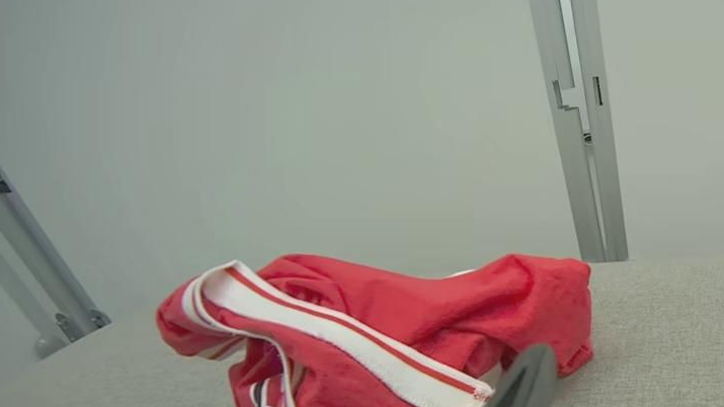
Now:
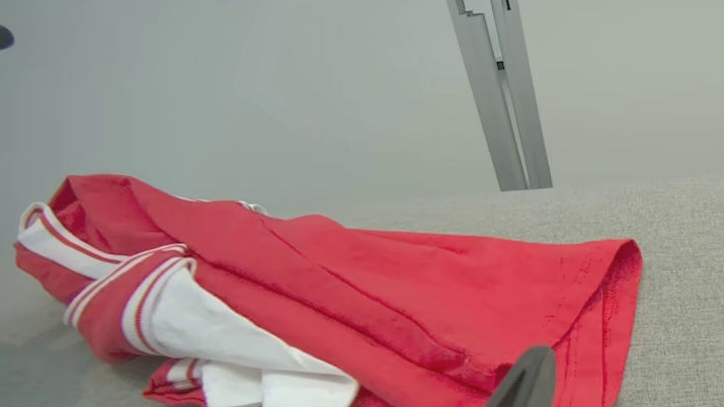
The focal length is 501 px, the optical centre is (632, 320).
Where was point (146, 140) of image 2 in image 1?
[280, 207]
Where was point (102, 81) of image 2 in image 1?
[250, 157]
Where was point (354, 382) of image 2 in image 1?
out of view
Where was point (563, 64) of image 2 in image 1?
[644, 149]
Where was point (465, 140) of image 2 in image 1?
[553, 213]
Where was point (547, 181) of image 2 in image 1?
[623, 250]
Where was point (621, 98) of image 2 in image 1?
[695, 179]
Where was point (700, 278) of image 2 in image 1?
out of view
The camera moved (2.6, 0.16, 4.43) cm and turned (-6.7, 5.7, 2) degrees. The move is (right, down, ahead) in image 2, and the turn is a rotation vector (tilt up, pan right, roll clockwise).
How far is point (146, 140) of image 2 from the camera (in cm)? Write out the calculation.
Same point in image 1: (280, 207)
Lens distortion: too large to triangulate
Depth ~ 66.7 cm
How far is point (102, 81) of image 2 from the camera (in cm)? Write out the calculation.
Same point in image 1: (250, 157)
Lens distortion: too large to triangulate
Depth ~ 61.8 cm
